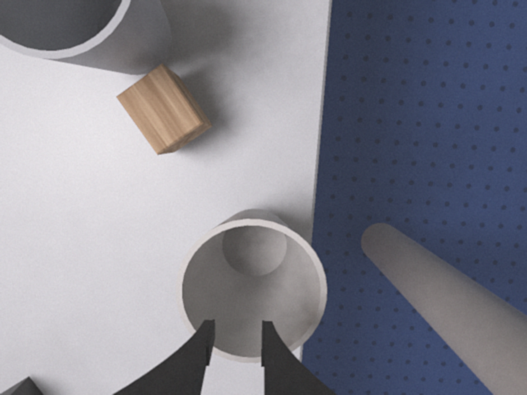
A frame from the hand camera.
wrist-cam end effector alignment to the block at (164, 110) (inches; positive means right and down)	(-1.8, -3.4)
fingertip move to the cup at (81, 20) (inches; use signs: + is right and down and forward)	(-3.9, -5.4, +4.3)
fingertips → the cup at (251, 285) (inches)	4.0
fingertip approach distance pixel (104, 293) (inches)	4.4
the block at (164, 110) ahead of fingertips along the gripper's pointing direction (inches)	3.2
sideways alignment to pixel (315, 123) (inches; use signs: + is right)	+1.8
